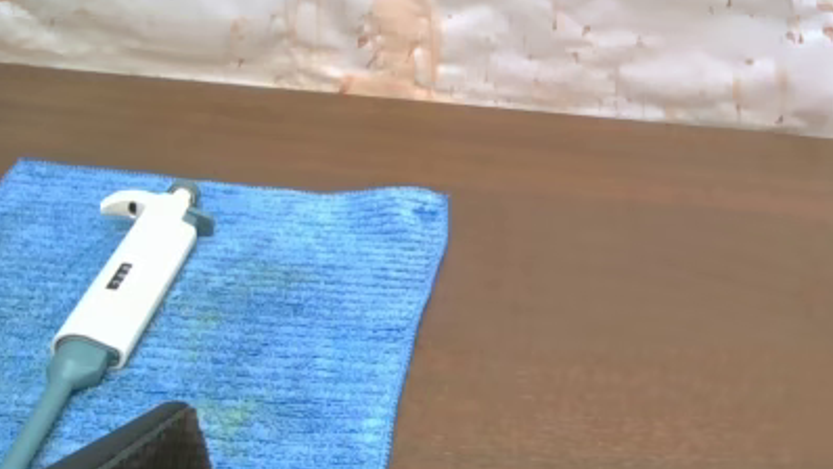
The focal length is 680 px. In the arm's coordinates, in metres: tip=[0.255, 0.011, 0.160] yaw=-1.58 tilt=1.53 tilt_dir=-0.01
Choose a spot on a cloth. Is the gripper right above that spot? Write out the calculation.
Cloth: at (325, 336)
Where the gripper would land: below the image
Gap right in the image ≈ -0.094 m
Gap up in the image ≈ 0.189 m
Image right, in the arm's axes = (cos(yaw), sin(yaw)) = (cos(-1.58), sin(-1.58)) = (-0.009, -1.000)
Image up, in the arm's axes = (-sin(yaw), cos(yaw)) = (1.000, -0.009)
Move = gap right * image right + gap up * image up = -0.094 * (-0.009, -1.000) + 0.189 * (1.000, -0.009) = (0.190, 0.092) m
Goal = tip + move = (0.255, 0.011) + (0.190, 0.092) = (0.445, 0.103) m
Distance to move = sqrt(0.190^2 + 0.092^2) = 0.211 m
Lined up (within 0.02 m)? 0.211 >= 0.02, so no
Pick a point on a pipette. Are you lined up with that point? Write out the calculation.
Pipette: at (126, 285)
Where the gripper would land: below the image
Gap right in the image ≈ -0.192 m
Gap up in the image ≈ 0.188 m
Image right, in the arm's axes = (cos(yaw), sin(yaw)) = (cos(-1.58), sin(-1.58)) = (-0.009, -1.000)
Image up, in the arm's axes = (-sin(yaw), cos(yaw)) = (1.000, -0.009)
Move = gap right * image right + gap up * image up = -0.192 * (-0.009, -1.000) + 0.188 * (1.000, -0.009) = (0.190, 0.190) m
Goal = tip + move = (0.255, 0.011) + (0.190, 0.190) = (0.445, 0.201) m
Distance to move = sqrt(0.190^2 + 0.190^2) = 0.269 m
Lined up (within 0.02 m)? 0.269 >= 0.02, so no
